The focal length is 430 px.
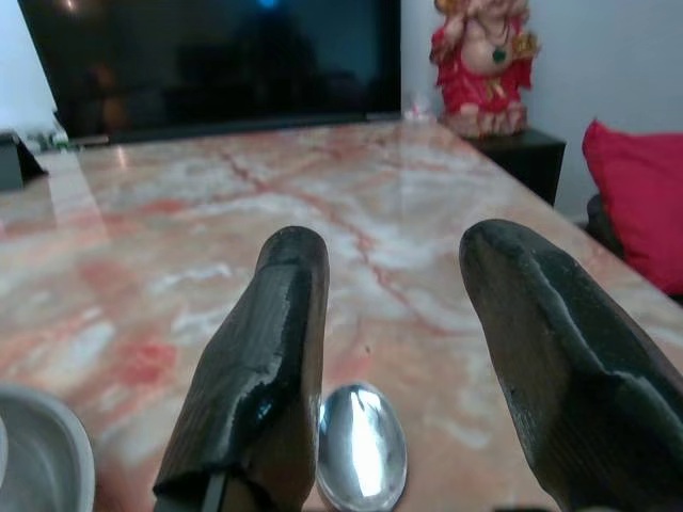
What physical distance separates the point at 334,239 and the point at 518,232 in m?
0.31

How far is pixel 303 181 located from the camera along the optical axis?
545 mm

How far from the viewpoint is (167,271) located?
1.169 ft

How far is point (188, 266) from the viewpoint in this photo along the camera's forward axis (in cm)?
36.3

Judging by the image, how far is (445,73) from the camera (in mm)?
1209

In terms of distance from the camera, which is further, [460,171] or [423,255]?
[460,171]

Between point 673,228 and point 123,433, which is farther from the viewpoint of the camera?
point 673,228

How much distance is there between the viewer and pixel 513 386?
77mm

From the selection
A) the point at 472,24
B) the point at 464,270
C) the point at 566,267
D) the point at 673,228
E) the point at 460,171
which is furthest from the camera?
the point at 472,24

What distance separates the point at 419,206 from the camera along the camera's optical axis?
0.45 meters

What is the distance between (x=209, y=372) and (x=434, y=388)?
0.18m

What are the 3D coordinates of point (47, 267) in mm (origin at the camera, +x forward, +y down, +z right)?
(381, 14, -262)

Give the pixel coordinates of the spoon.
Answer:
(363, 446)

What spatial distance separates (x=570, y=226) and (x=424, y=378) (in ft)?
0.79

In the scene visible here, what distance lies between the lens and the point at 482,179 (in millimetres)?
512

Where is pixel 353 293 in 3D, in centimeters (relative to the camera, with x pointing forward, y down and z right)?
(30.9, 3.0, 0.9)

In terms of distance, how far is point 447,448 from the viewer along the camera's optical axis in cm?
19.0

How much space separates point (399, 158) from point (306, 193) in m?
0.18
